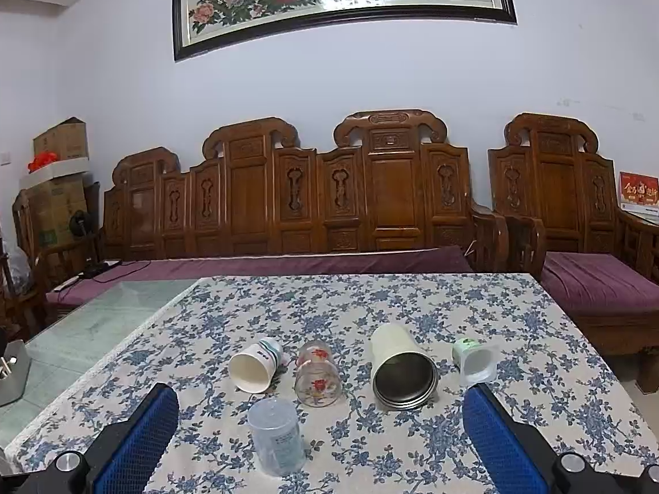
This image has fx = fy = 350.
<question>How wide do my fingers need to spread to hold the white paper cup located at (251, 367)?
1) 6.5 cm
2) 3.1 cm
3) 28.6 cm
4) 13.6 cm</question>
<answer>1)</answer>
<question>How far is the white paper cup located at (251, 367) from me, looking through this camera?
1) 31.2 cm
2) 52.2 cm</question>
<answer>2)</answer>
